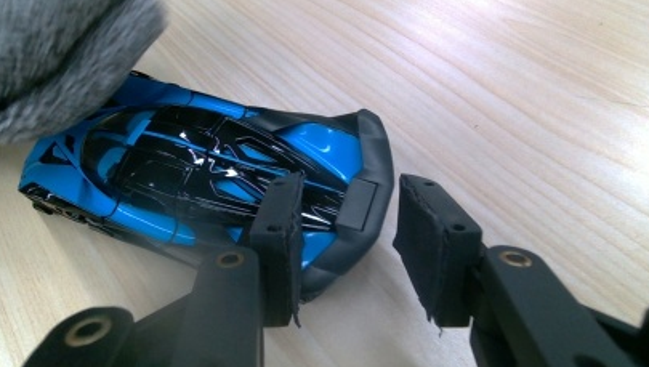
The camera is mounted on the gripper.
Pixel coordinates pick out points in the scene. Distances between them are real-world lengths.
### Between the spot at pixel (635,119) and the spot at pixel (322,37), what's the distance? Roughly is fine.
Best guess: 156 millimetres.

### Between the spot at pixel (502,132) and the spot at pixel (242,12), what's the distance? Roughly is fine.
Best guess: 163 millimetres.

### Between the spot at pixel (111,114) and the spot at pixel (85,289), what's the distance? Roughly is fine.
Best guess: 68 millimetres.

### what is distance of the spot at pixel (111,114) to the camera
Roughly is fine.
The depth is 136 millimetres.

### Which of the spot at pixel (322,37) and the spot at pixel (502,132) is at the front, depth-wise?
Going with the spot at pixel (502,132).

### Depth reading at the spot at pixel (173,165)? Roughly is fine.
Around 119 millimetres.

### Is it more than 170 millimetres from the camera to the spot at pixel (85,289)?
Nope

